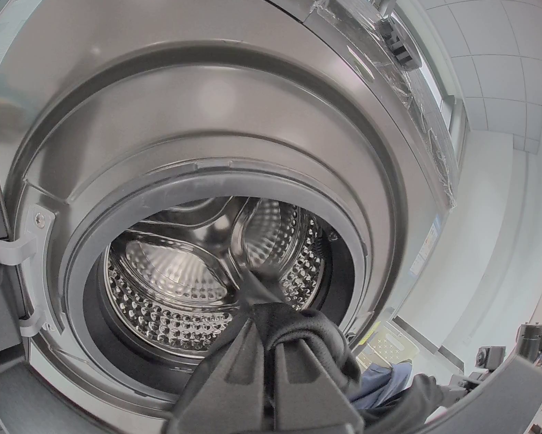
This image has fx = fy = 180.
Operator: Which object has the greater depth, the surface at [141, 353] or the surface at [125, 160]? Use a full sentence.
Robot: Of the surface at [141, 353] and the surface at [125, 160], the more remote from the camera is the surface at [141, 353].
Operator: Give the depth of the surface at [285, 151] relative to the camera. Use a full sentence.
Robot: Along the camera's viewing axis, the surface at [285, 151] is 12.4 cm out.
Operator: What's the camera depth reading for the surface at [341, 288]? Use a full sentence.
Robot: In this image, the depth of the surface at [341, 288] is roughly 21.7 cm.
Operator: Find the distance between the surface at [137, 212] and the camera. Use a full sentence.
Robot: The depth of the surface at [137, 212] is 9.3 cm.
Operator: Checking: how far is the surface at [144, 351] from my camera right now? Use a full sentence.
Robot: The depth of the surface at [144, 351] is 17.5 cm.
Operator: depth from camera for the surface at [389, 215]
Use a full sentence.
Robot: The image puts the surface at [389, 215] at a depth of 18.8 cm.
